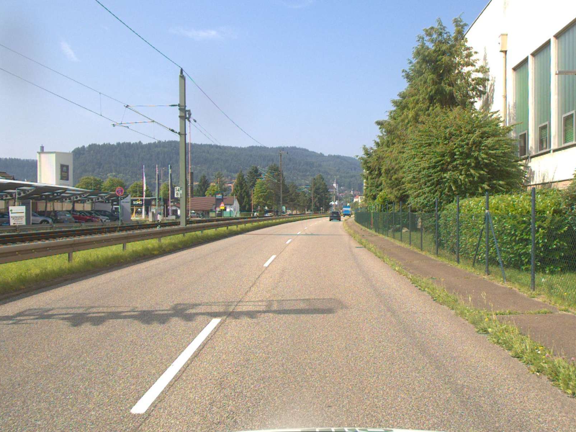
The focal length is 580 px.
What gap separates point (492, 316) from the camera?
7.91 meters

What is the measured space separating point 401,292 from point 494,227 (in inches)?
156

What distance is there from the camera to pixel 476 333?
7.38 m

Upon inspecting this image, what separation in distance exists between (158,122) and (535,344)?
32994 millimetres

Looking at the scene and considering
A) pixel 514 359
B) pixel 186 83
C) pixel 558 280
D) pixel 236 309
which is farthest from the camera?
pixel 186 83

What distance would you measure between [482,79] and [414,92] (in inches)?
131

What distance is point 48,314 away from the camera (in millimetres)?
8705

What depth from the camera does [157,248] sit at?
19.7 metres

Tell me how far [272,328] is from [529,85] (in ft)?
63.5

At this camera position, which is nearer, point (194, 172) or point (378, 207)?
point (194, 172)

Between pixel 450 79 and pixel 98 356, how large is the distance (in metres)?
21.2

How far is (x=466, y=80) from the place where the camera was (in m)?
28.5

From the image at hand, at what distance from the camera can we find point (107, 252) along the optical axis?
17.3m

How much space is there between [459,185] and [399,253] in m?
3.04

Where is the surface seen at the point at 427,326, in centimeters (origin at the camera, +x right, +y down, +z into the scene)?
(193, 146, 797)

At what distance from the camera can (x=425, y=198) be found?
20968 mm

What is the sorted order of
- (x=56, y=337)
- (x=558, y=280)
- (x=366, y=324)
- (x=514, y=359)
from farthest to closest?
(x=558, y=280), (x=366, y=324), (x=56, y=337), (x=514, y=359)

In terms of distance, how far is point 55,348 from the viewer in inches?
260

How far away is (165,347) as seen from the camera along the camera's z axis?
260 inches

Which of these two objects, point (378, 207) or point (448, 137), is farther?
point (378, 207)

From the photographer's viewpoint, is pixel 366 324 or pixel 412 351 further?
pixel 366 324

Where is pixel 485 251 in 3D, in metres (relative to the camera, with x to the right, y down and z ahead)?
(5.11, 0.89, 14.83)

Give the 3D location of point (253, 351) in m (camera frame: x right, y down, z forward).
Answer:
(-0.39, 1.46, 6.57)
